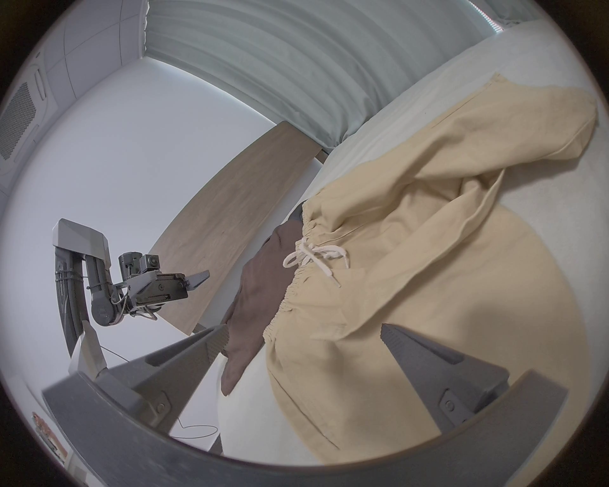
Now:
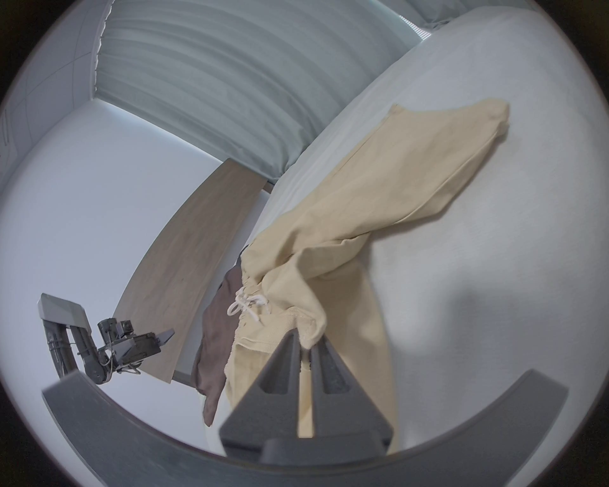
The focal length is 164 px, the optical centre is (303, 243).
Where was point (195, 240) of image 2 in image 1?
[242, 195]
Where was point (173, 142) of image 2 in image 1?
[227, 100]
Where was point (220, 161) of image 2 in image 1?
[274, 123]
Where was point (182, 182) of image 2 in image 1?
[234, 138]
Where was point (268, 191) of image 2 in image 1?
[321, 160]
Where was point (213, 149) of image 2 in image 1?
[269, 109]
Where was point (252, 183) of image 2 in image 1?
[306, 148]
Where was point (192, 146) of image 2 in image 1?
[247, 105]
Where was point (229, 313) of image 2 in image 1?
[285, 265]
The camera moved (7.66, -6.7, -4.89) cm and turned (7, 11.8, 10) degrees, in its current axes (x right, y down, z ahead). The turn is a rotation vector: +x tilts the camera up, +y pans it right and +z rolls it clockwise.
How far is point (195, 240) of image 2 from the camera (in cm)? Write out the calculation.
In image 1: (242, 195)
Lens distortion: too large to triangulate
Depth by eye: about 85.6 cm
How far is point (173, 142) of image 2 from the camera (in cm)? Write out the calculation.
In image 1: (227, 100)
Lens distortion: too large to triangulate
Depth by eye: about 102.3 cm
